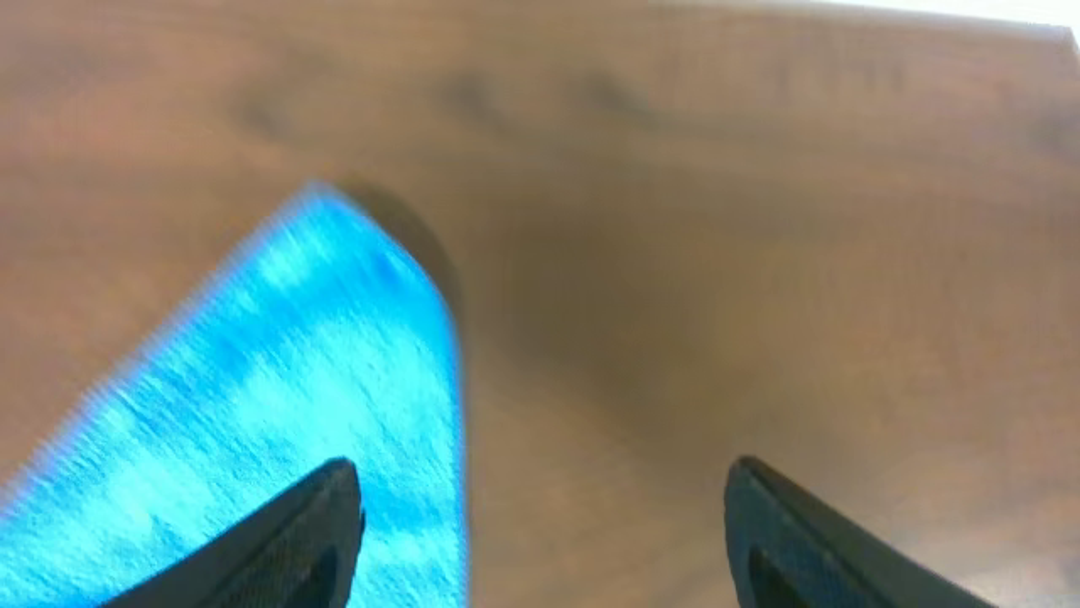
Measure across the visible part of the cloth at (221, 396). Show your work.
True span: about 13.7 cm
Opposite edges: (86, 396), (459, 396)
Span in the image = 459 - 86 = 373 px
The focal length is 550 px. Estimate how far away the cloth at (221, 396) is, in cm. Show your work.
Distance from the camera = focal length * true span / span in the image = 550 * 13.7 / 373 = 20.2 cm
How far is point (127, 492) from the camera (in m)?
0.193
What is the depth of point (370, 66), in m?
0.263
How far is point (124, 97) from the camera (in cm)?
23.1
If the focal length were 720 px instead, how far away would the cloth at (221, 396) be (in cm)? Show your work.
Distance from the camera = focal length * true span / span in the image = 720 * 13.7 / 373 = 26.4 cm
